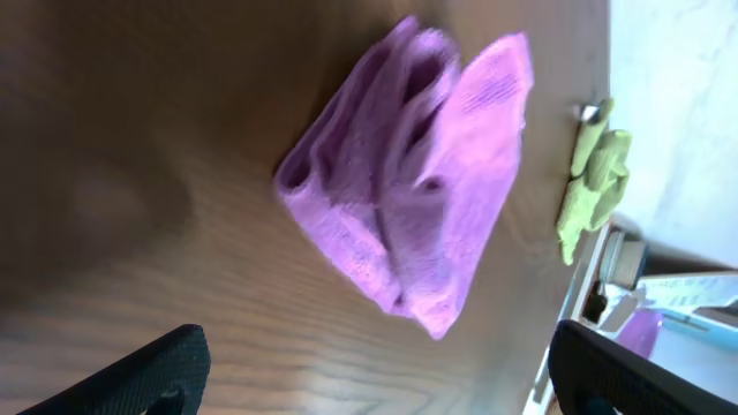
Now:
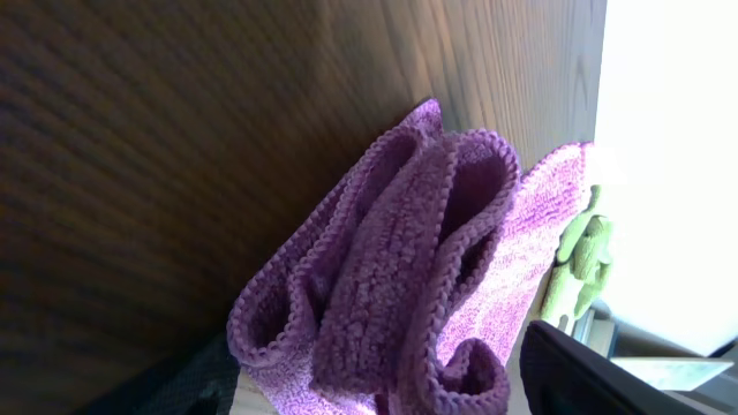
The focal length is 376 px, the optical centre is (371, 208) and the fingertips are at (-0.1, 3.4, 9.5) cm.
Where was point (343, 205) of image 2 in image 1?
[339, 99]
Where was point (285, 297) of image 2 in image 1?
[306, 159]
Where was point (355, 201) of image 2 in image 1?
[348, 95]
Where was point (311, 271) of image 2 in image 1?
[325, 145]
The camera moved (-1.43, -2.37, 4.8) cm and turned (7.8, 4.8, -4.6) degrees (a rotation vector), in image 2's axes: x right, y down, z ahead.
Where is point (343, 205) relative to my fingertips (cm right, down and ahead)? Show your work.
Match in image 1: (339, 99)
Lens distortion: small
Without the rotation = (339, 99) rotated by (-7.8, -4.8, 4.6) degrees = (315, 149)
Parallax in y = 149 - 205 = -56 px
Pixels from centre = 149 - 208 = -59 px
Depth = (focal length * move down - pixels from centre * move ahead) / parallax = (376 * (-2.37) - (-59) * 4.8) / (-56) = (-891.12 - (-283.2)) / (-56) = -607.92 / (-56) = 10.9 cm
Right of the camera = (x - centre x) * depth / focal length = (343 - 371) * 10.9 / 376 = -0.8 cm
Down from the camera = (y - centre y) * depth / focal length = (205 - 208) * 10.9 / 376 = -0.1 cm
Offset = (right, down, depth) - fingertips = (-0.8, -0.1, 10.9) - (-0.1, 3.4, 9.5) = (-0.7, -3.5, 1.4) cm
Between the fingers? no
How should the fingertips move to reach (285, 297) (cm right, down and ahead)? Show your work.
Match in image 1: (306, 159)
Lens distortion: small
Without the rotation = (306, 159) rotated by (-7.8, -4.8, 4.6) degrees = (276, 204)
Parallax in y = 204 - 297 = -93 px
Pixels from centre = 204 - 208 = -4 px
Depth = (focal length * move down - pixels from centre * move ahead) / parallax = (376 * (-2.37) - (-4) * 4.8) / (-93) = (-891.12 - (-19.2)) / (-93) = -871.92 / (-93) = 9.4 cm
Right of the camera = (x - centre x) * depth / focal length = (285 - 371) * 9.4 / 376 = -2.1 cm
Down from the camera = (y - centre y) * depth / focal length = (297 - 208) * 9.4 / 376 = 2.2 cm
Offset = (right, down, depth) - fingertips = (-2.1, 2.2, 9.4) - (-0.1, 3.4, 9.5) = (-2.0, -1.2, -0.1) cm
Between the fingers? maybe
